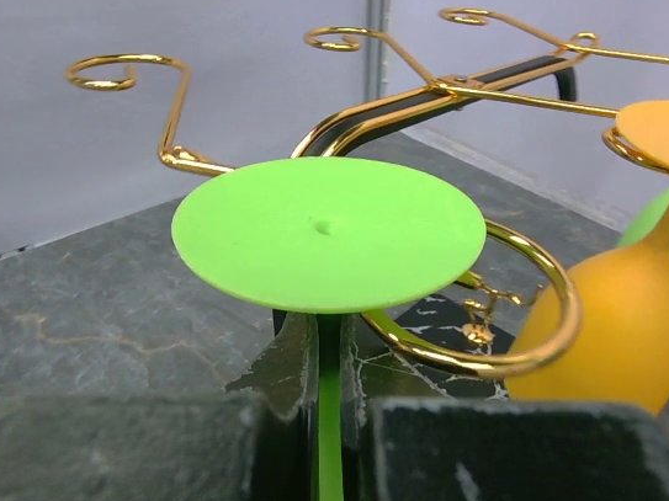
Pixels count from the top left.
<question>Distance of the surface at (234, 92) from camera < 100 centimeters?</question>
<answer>Yes.</answer>
